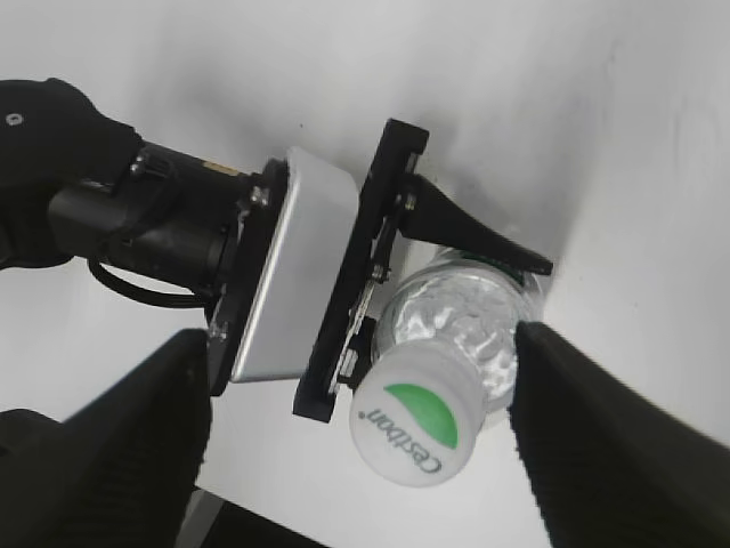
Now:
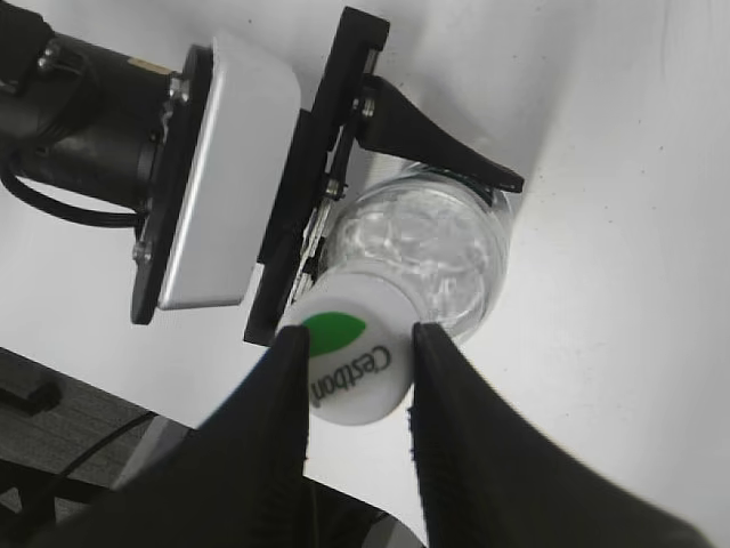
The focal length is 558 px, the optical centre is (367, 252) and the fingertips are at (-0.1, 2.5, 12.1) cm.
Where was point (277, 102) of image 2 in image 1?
[341, 206]
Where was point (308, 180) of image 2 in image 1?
[357, 266]
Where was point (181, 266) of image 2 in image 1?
[253, 345]
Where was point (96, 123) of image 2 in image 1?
[175, 218]
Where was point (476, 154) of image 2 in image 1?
[509, 242]
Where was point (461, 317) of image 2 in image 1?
[507, 390]
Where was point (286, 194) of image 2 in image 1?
[337, 279]
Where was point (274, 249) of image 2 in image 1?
[324, 328]
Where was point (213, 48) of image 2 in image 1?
[288, 161]
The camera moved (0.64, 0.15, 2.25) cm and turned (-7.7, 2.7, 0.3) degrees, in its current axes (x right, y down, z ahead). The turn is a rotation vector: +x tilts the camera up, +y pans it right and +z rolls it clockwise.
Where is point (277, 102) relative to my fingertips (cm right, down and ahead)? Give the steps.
Same point in image 1: (341, 206)
Lens distortion: small
Without the rotation = (341, 206) rotated by (7.7, -2.7, -0.3) degrees = (313, 129)
Disparity in x = 313 − 277 = 36 px
Pixels from centre = 313 − 367 = -54 px
Depth = (focal length × move right − pixels from centre × move ahead) ÷ disparity = (558 × 0.64 − (-54) × 2.25) ÷ 36 = (357.12 − (-121.5)) ÷ 36 = 478.62 ÷ 36 = 13.3 cm
Right of the camera = (x − centre x) × depth ÷ focal length = (277 − 367) × 13.3 ÷ 558 = -2.1 cm
Down from the camera = (y − centre y) × depth ÷ focal length = (102 − 252) × 13.3 ÷ 558 = -3.6 cm
Offset = (right, down, depth) − fingertips = (-2.1, -3.6, 13.3) − (-0.1, 2.5, 12.1) = (-2.0, -6.1, 1.2) cm
Would closing now pinch that exact spot? no
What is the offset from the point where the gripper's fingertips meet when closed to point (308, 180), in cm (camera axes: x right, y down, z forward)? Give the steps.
Same point in image 1: (357, 266)
Lens distortion: small
Without the rotation = (357, 266) rotated by (7.7, -2.7, -0.3) degrees = (330, 191)
Disparity in x = 330 − 308 = 22 px
Pixels from centre = 330 − 367 = -37 px
Depth = (focal length × move right − pixels from centre × move ahead) ÷ disparity = (558 × 0.64 − (-37) × 2.25) ÷ 22 = (357.12 − (-83.25)) ÷ 22 = 440.37 ÷ 22 = 20.0 cm
Right of the camera = (x − centre x) × depth ÷ focal length = (308 − 367) × 20.0 ÷ 558 = -2.1 cm
Down from the camera = (y − centre y) × depth ÷ focal length = (180 − 252) × 20.0 ÷ 558 = -2.6 cm
Offset = (right, down, depth) − fingertips = (-2.1, -2.6, 20.0) − (-0.1, 2.5, 12.1) = (-2.0, -5.1, 7.9) cm
Would closing now pinch that exact spot? no
